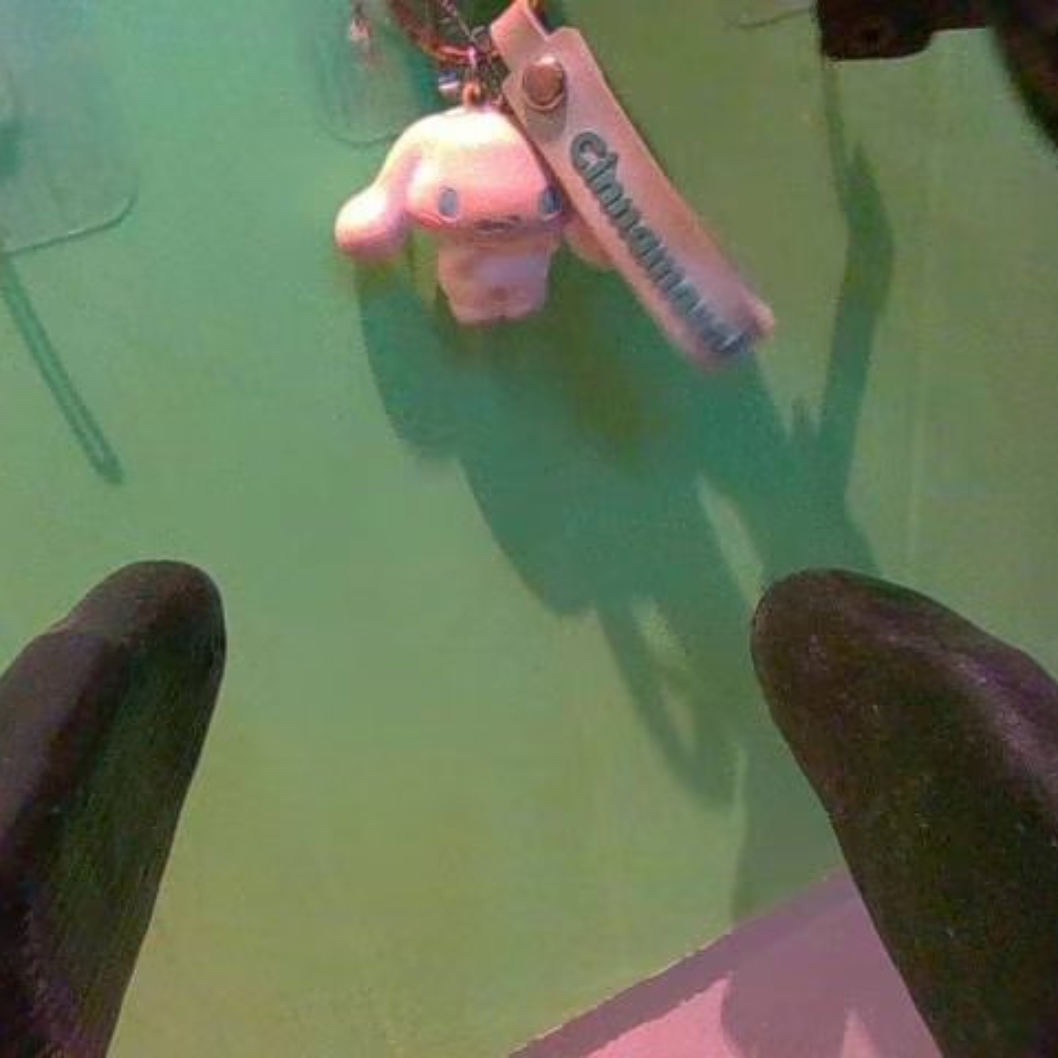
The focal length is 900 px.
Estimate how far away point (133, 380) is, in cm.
17.3
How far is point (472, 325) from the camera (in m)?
0.20
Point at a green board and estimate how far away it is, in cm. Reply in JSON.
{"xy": [497, 783], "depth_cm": 25.6}
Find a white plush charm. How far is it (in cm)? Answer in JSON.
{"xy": [461, 177], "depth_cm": 15.7}
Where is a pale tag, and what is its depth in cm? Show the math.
Position in the image: (653, 236)
Opposite edges: (579, 212), (653, 161)
Size in pixels = sqrt((653 - 579)**2 + (212 - 161)**2) = 90 px
Real size ~ 1.4 cm
Distance from the camera = focal length * real size / size in pixels = 900 * 1.4 / 90 = 14.0 cm
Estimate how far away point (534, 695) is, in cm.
24.8
